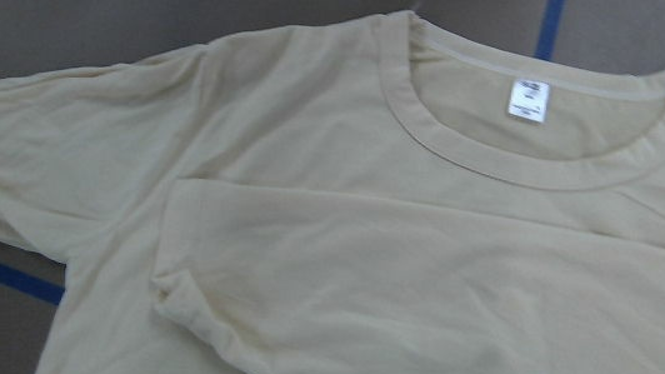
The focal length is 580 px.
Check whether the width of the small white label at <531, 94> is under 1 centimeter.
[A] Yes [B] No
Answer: B
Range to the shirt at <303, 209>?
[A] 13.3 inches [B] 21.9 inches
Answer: A
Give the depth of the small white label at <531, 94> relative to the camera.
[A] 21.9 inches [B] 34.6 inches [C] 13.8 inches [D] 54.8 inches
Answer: C
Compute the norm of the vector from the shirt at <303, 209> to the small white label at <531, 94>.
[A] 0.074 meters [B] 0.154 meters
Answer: B
